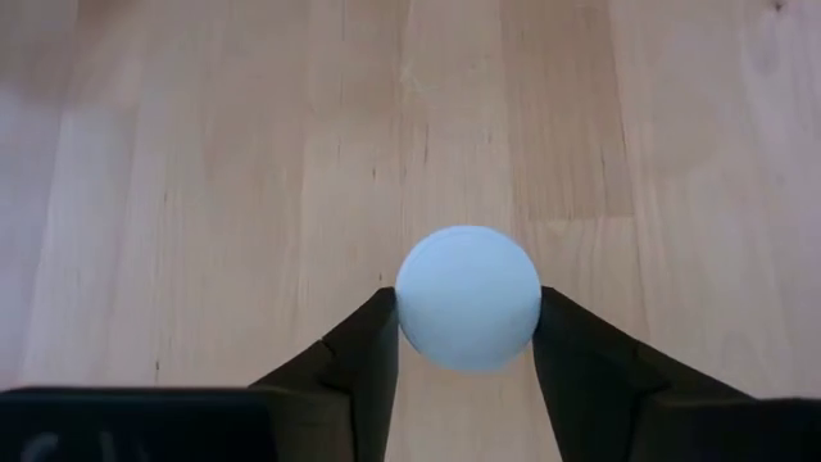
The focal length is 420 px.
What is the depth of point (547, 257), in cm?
16.4
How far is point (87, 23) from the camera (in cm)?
22.3
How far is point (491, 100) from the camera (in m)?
0.179
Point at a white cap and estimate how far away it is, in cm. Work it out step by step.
Pixel: (468, 298)
Edge pixels: (468, 226), (468, 370)
Apparent size = 370 - 226 = 144 px
Real size ≈ 3.4 cm
Depth = focal length · real size / apparent size = 420 · 3.4 / 144 = 9.9 cm
